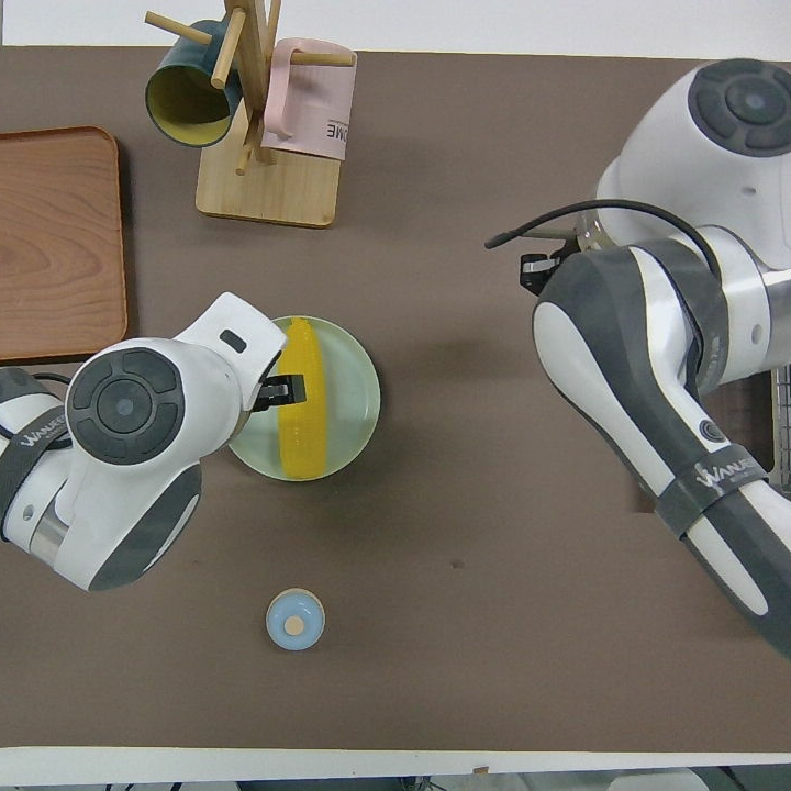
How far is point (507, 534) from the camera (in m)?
0.841
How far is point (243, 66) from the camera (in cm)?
66.1
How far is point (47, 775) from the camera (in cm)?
81.5
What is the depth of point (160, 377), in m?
0.444
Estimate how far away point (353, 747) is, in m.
0.817
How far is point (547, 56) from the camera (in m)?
0.885
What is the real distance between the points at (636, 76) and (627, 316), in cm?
59.6
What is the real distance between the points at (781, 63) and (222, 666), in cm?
94.9
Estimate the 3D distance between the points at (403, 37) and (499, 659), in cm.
72.1
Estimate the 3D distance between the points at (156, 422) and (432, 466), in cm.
46.7
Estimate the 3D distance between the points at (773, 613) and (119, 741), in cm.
68.3
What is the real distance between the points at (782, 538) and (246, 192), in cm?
66.2
